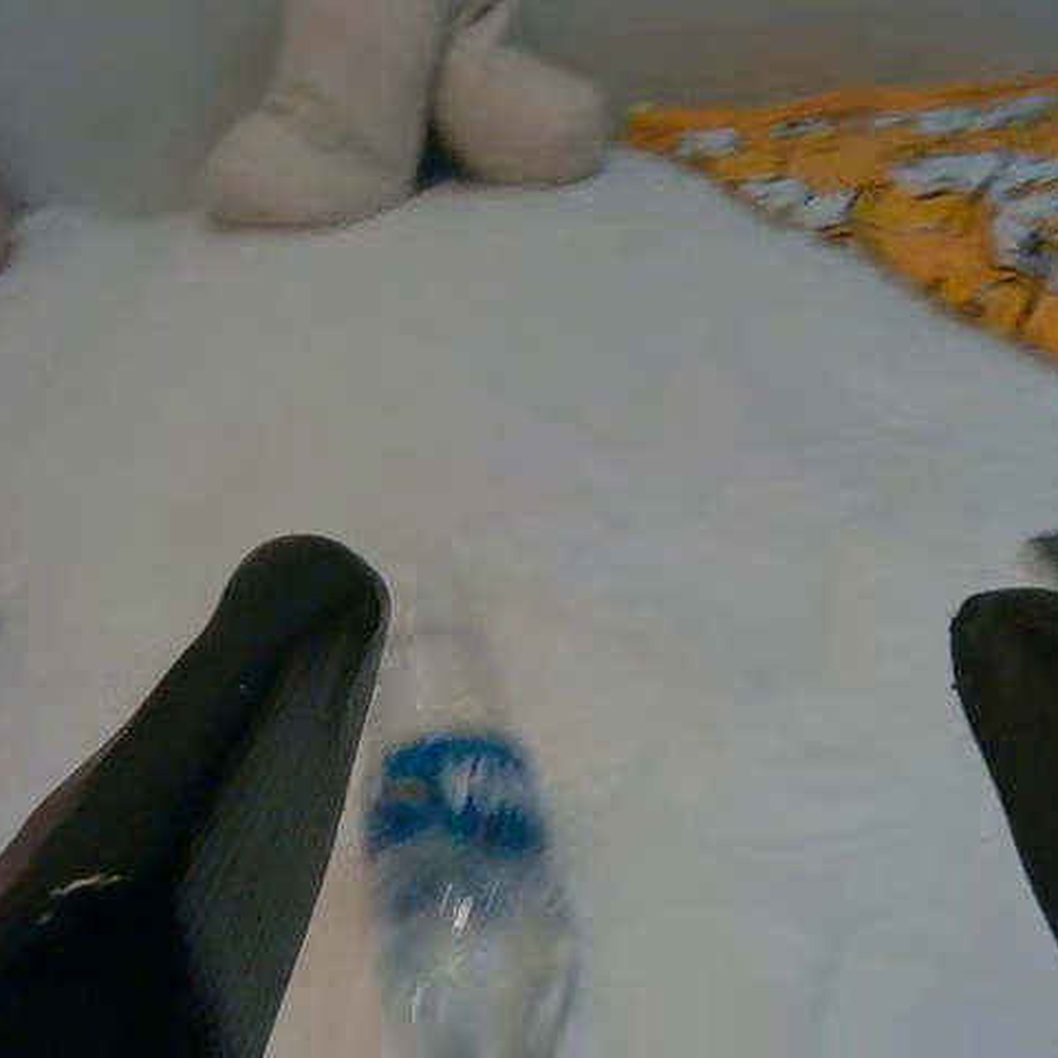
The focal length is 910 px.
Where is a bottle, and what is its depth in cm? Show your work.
Pixel: (477, 937)
Opposite edges: (366, 835), (541, 814)
Apparent size = √((541 − 366)² + (835 − 814)²) = 176 px
True size ≈ 5.7 cm
Depth = focal length × true size ÷ apparent size = 910 × 5.7 ÷ 176 = 29.5 cm
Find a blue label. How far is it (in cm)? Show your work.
Pixel: (468, 792)
Opposite edges: (378, 795), (534, 795)
Apparent size = 534 − 378 = 156 px
True size ≈ 5.1 cm
Depth = focal length × true size ÷ apparent size = 910 × 5.1 ÷ 156 = 29.8 cm
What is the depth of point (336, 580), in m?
0.09
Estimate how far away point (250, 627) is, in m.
0.08
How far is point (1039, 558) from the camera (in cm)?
43.3
